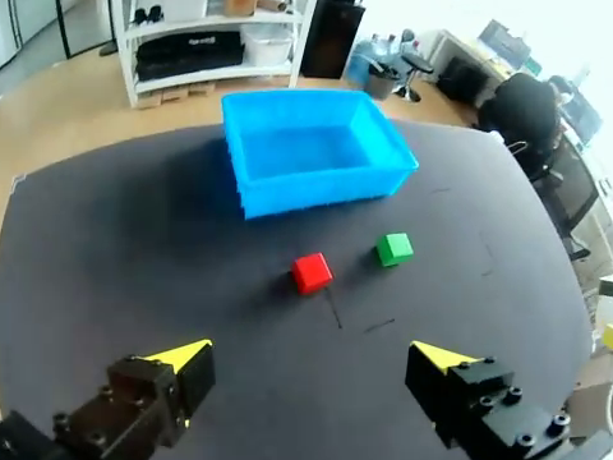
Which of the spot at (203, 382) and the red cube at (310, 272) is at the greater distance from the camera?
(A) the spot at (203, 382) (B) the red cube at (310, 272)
(B) the red cube at (310, 272)
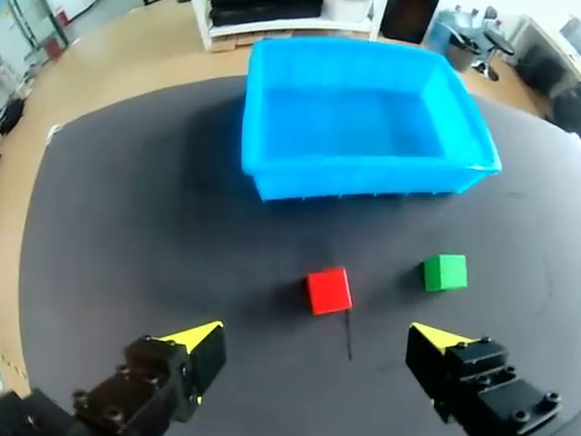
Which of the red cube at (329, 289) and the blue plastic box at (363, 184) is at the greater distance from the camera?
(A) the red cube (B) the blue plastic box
(B) the blue plastic box
